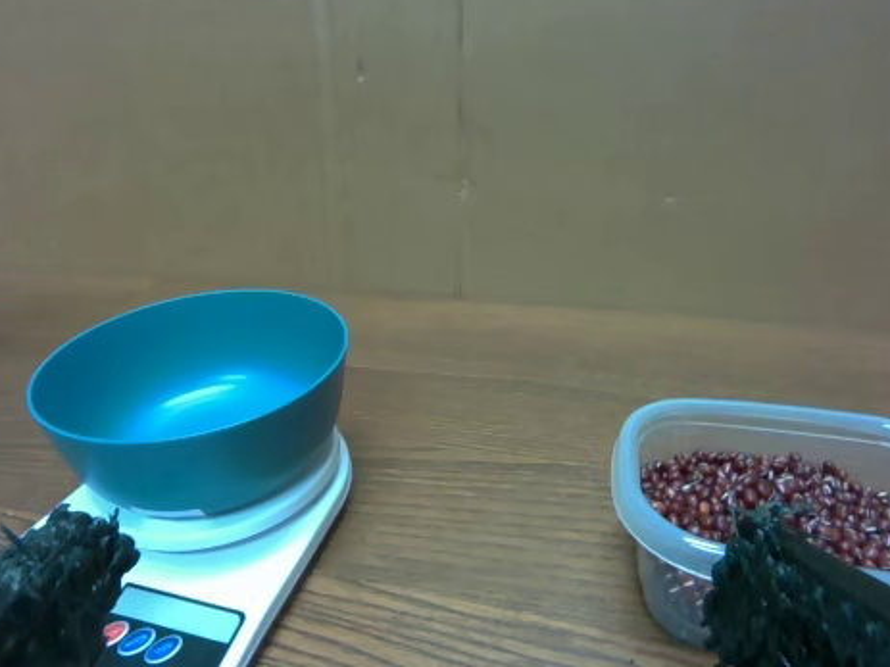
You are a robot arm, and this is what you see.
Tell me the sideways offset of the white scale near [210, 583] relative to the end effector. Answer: left 104 mm
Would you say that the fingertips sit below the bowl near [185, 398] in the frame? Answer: yes
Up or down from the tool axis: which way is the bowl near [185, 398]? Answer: down
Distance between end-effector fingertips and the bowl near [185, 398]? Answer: around 350 mm
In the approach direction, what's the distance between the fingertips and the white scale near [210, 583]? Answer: around 146 mm
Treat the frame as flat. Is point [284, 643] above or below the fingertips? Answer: below
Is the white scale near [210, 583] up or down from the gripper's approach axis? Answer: down
